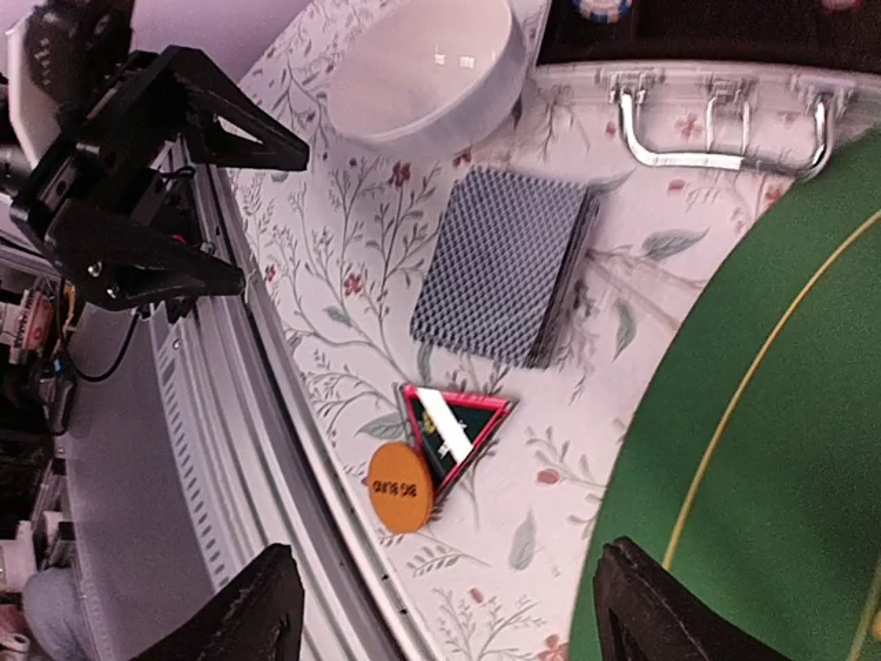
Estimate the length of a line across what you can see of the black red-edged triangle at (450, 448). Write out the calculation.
True size ≈ 5.1 cm
Endpoints: (444, 494), (458, 393)
Size in the image = √((458 - 444)² + (494 - 393)²) = 102 px
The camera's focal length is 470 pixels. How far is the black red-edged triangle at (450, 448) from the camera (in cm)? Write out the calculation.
Distance = focal length × true size / size in the image = 470 × 5.1 / 102 = 23.5 cm
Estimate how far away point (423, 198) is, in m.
0.276
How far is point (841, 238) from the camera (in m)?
0.149
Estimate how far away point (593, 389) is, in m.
0.198
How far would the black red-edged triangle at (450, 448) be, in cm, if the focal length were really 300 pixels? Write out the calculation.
Distance = focal length × true size / size in the image = 300 × 5.1 / 102 = 15.0 cm
